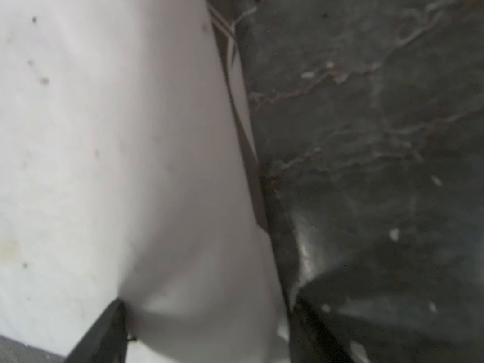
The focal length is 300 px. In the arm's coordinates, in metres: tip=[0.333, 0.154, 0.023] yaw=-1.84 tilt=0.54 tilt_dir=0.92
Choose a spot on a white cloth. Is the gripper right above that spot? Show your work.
White cloth: at (31, 82)
Where the gripper would land: (206, 315)
Gap right in the picture: about -0.040 m
Gap up in the picture: about 0.067 m
Picture right, in the arm's axes = (cos(yaw), sin(yaw)) = (cos(-1.84), sin(-1.84)) = (-0.266, -0.964)
Picture up, in the arm's axes = (-sin(yaw), cos(yaw)) = (0.964, -0.266)
Move = gap right * picture right + gap up * picture up = -0.040 * (-0.266, -0.964) + 0.067 * (0.964, -0.266) = (0.075, 0.021) m
Goal = tip + move = (0.333, 0.154) + (0.075, 0.021) = (0.408, 0.175) m
Length of the move = sqrt(0.075^2 + 0.021^2) = 0.078 m
Lined up (within 0.02 m)? 0.078 >= 0.02, so no
